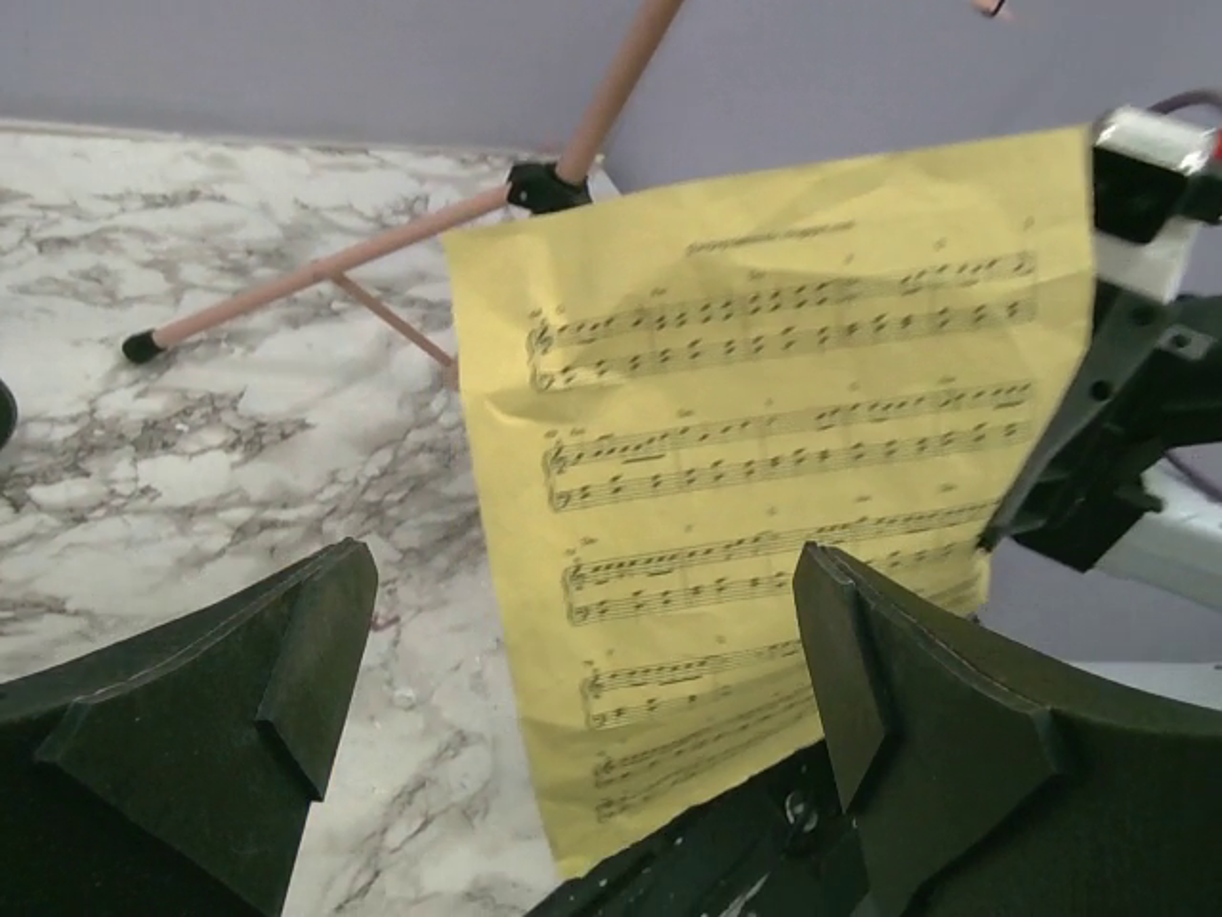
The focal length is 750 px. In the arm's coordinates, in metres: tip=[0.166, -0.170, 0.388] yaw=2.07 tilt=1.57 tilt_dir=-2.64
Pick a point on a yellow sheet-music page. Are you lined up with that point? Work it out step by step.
Yellow sheet-music page: pixel (812, 362)
Where the gripper would land if lowered vertically: (273, 895)
Gap right in the picture ≈ 0.069 m
Gap up in the picture ≈ 0.087 m
Picture right, in the arm's axes = (cos(yaw), sin(yaw)) = (cos(2.07), sin(2.07)) = (-0.479, 0.878)
Picture up, in the arm's axes = (-sin(yaw), cos(yaw)) = (-0.878, -0.479)
Move = gap right * picture right + gap up * picture up = 0.069 * (-0.479, 0.878) + 0.087 * (-0.878, -0.479) = (-0.109, 0.019) m
Target = tip + move = (0.166, -0.170) + (-0.109, 0.019) = (0.057, -0.151) m
Length of the move = sqrt((-0.109)^2 + 0.019^2) = 0.111 m
Lined up (within 0.02 m)? 0.111 >= 0.02, so no
